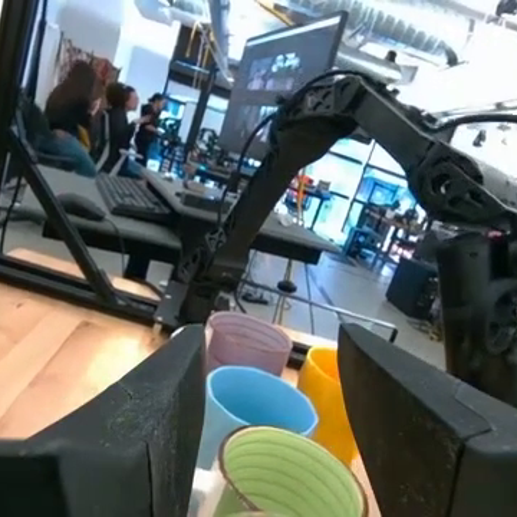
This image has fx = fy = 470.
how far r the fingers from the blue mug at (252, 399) Approximately 28.8 centimeters.
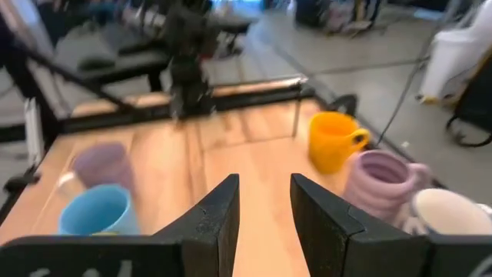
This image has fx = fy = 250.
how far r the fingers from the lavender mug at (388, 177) Approximately 36.1 centimeters.
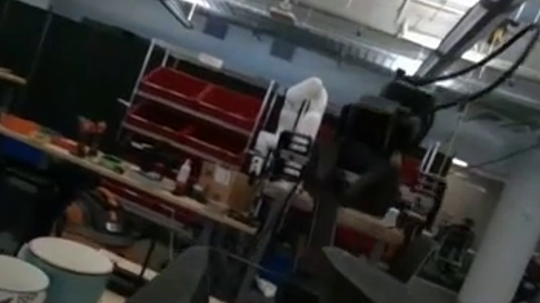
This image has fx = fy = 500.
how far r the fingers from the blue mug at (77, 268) Approximately 43.8 centimeters.
